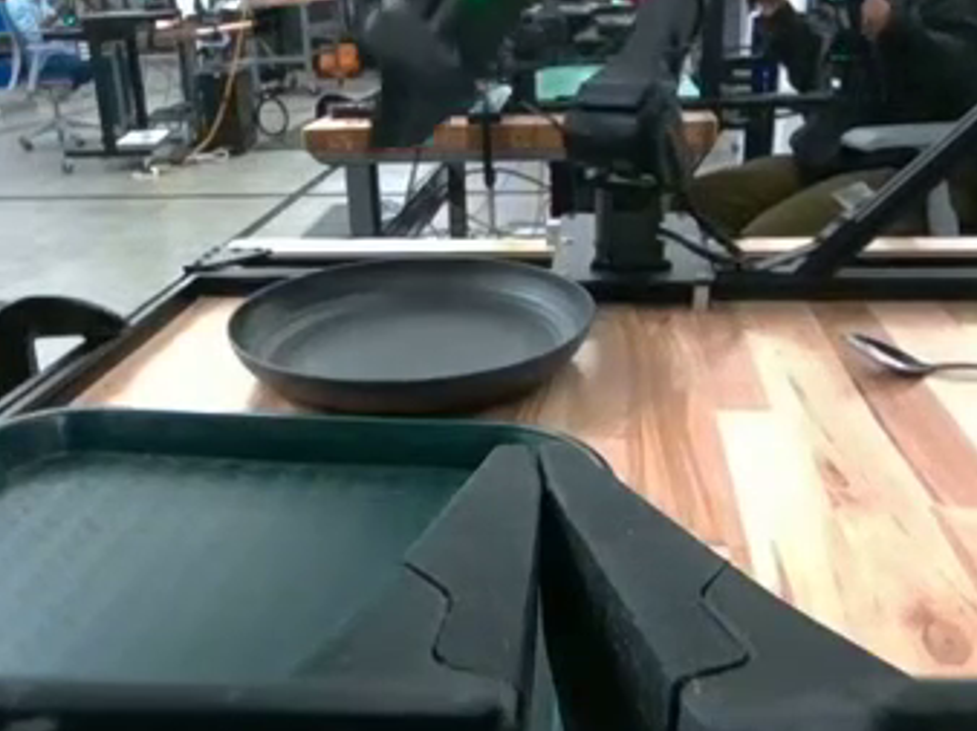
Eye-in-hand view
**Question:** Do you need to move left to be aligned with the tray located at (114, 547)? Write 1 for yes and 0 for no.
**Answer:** 1

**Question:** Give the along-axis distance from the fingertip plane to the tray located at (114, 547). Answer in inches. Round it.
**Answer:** approx. 11in

